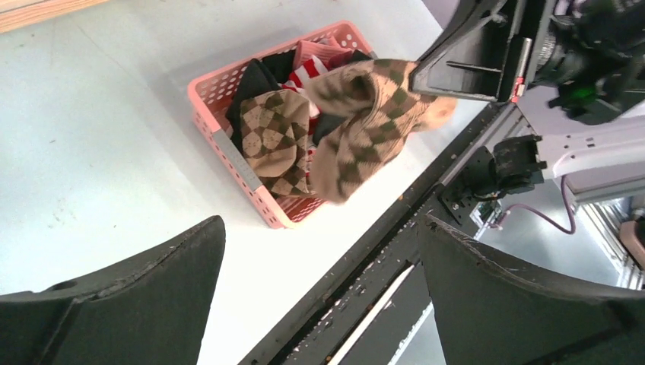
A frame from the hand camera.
tool tip to the pink basket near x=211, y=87 (inches): 12.6
